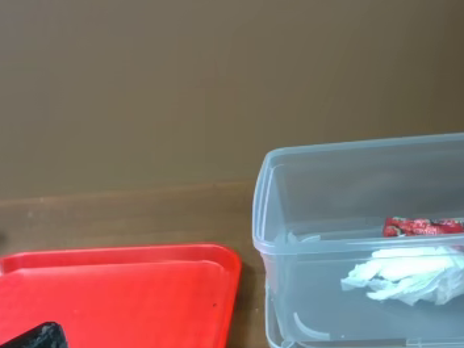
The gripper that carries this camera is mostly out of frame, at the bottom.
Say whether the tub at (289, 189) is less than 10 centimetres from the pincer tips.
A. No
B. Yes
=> A
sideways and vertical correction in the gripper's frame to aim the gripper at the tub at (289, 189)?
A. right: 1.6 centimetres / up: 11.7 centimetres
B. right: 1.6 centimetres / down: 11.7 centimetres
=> B
